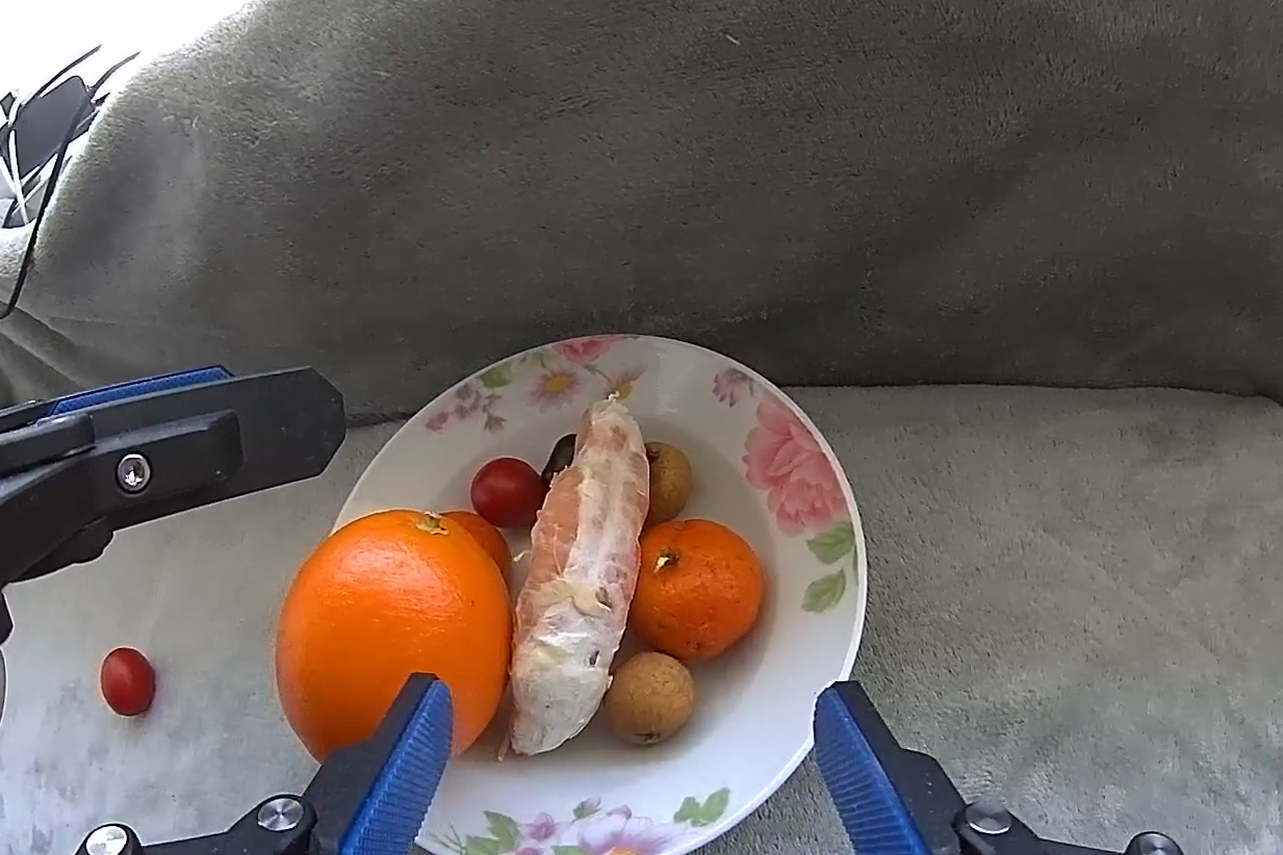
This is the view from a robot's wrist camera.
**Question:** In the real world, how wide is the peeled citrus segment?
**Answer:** It measures about 0.028 m.

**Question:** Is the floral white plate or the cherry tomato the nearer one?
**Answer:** The floral white plate is nearer the lens.

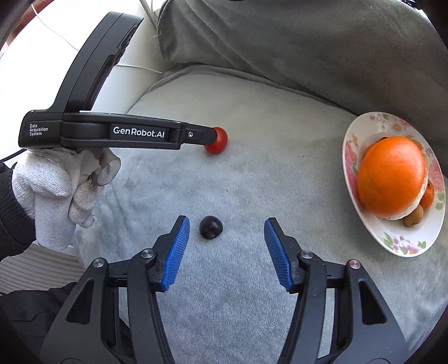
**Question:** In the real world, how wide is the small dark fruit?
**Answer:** It measures about 0.025 m.

